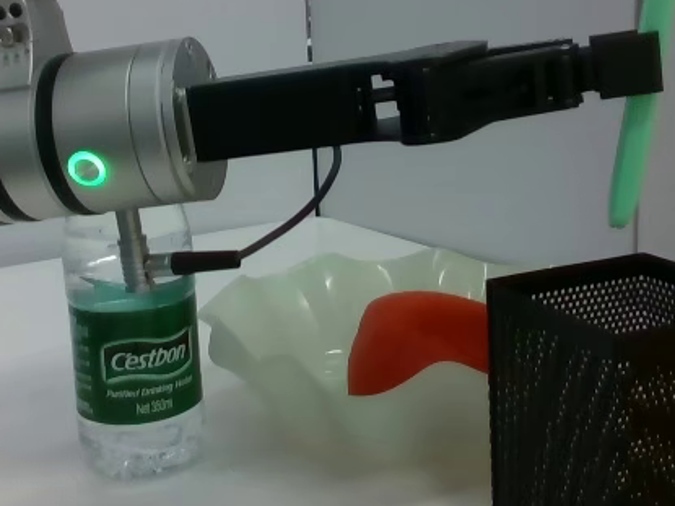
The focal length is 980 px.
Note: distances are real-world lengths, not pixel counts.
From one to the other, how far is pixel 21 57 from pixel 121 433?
0.618 feet

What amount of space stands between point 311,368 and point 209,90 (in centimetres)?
27.1

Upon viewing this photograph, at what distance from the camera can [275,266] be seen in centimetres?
83.1

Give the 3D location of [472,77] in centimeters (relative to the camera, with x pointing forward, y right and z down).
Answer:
(30.5, 4.2, -5.4)

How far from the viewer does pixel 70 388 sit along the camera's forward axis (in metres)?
0.577

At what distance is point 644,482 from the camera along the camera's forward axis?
0.313 metres

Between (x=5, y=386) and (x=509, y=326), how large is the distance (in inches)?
13.90

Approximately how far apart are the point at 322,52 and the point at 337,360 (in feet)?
1.590

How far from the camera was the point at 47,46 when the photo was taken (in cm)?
34.0

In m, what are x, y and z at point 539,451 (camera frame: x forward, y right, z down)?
(0.344, 0.068, 0.067)

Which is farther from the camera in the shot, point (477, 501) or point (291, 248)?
point (291, 248)

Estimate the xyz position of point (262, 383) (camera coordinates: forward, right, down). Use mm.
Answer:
(454, -34, 60)

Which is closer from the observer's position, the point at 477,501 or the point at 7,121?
the point at 7,121

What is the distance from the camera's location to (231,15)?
949 mm

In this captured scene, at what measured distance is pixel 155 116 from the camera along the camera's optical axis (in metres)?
0.320

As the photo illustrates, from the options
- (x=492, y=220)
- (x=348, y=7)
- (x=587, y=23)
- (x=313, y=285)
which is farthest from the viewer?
(x=348, y=7)

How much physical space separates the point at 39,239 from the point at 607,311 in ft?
2.133

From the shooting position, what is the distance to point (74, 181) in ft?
1.093

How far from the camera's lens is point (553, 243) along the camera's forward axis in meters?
0.753

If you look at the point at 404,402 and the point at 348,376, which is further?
the point at 348,376

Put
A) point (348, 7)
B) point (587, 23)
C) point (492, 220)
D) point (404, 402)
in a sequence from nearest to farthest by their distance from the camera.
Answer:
point (404, 402), point (587, 23), point (492, 220), point (348, 7)

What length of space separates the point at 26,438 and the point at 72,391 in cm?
6.5

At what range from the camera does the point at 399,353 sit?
470 mm
